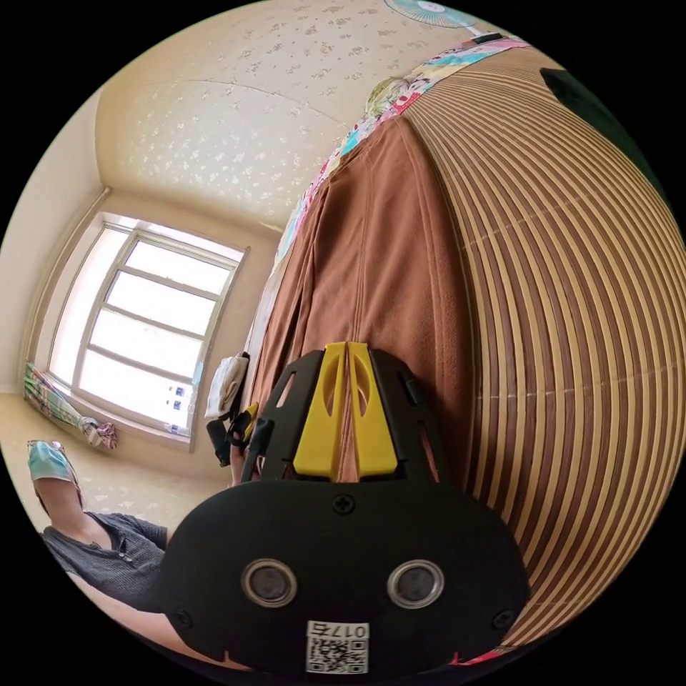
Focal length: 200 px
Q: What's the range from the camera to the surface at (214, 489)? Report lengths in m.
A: 1.20 m.
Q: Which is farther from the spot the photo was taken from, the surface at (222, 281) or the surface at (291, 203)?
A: The surface at (222, 281).
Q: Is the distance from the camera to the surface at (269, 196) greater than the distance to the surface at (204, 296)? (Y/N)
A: N.
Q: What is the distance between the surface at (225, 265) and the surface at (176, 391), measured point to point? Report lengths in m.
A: 1.33 m.
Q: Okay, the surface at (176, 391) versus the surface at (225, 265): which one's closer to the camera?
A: The surface at (176, 391).
